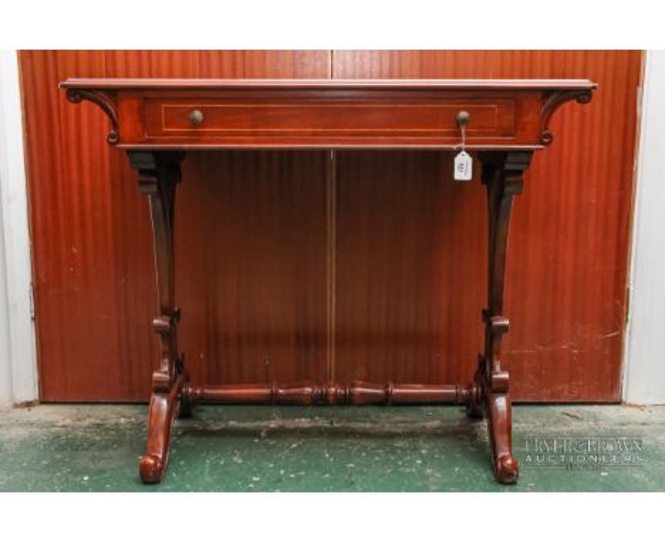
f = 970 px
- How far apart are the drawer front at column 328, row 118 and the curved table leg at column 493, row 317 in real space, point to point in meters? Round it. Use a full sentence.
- The curved table leg at column 493, row 317 lies at a distance from the drawer front at column 328, row 118 of about 0.5 meters.
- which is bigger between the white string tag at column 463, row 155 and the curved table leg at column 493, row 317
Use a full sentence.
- Looking at the white string tag at column 463, row 155 and the curved table leg at column 493, row 317, the one that is larger in reality is the curved table leg.
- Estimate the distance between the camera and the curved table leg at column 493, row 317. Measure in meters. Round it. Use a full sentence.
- The range from the camera to the curved table leg at column 493, row 317 is 1.9 meters.
